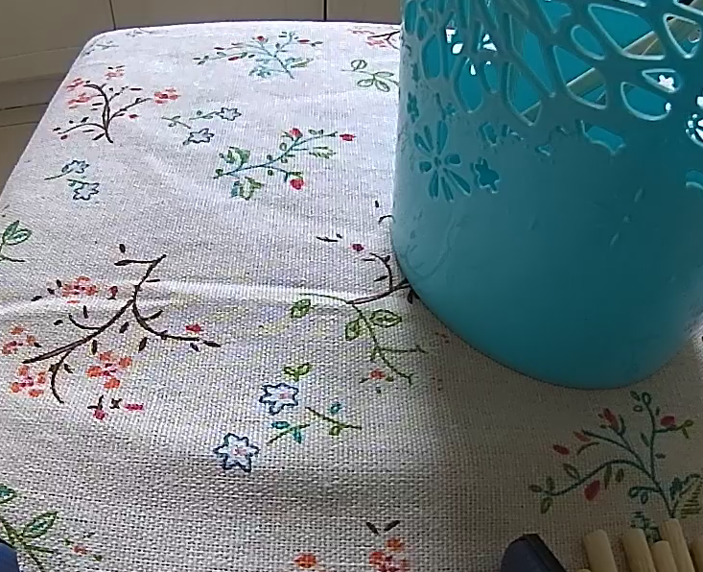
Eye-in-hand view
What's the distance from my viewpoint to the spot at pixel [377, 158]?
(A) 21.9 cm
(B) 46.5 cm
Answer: A
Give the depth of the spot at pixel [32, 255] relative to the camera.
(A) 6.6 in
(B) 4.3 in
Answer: A
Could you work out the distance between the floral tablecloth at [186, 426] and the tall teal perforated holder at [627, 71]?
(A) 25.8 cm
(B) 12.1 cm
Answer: B
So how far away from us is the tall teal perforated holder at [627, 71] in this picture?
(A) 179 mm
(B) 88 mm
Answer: B
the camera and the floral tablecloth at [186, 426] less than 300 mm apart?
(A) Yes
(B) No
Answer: A
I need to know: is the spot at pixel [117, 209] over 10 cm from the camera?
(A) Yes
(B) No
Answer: A
